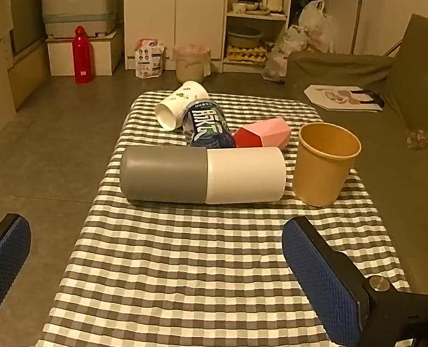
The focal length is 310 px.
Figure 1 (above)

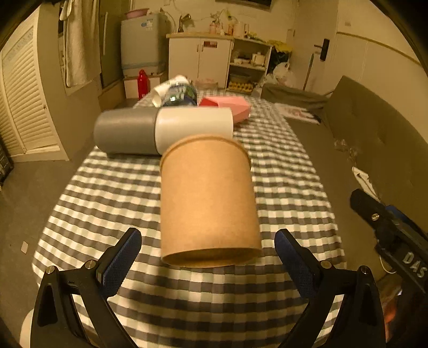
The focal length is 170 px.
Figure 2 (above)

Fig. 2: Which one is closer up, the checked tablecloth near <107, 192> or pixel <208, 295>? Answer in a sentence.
Pixel <208, 295> is nearer.

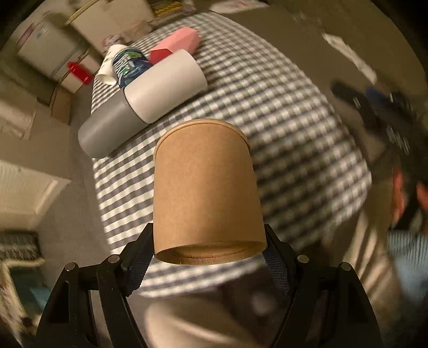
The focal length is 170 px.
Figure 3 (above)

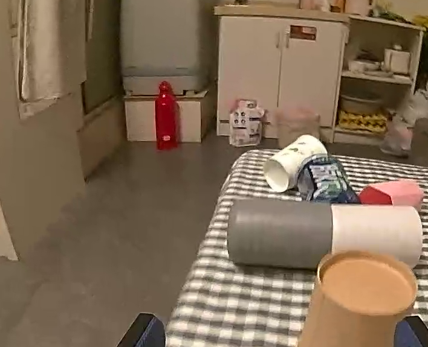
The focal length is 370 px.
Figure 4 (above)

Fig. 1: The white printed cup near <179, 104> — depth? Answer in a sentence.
Its depth is about 50.1 cm.

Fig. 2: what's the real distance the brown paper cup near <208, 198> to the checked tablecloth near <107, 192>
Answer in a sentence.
It's about 15.1 cm.

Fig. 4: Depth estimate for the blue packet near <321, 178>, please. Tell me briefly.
Looks like 44.0 cm.

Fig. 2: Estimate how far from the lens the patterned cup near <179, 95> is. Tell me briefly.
24.2 cm.

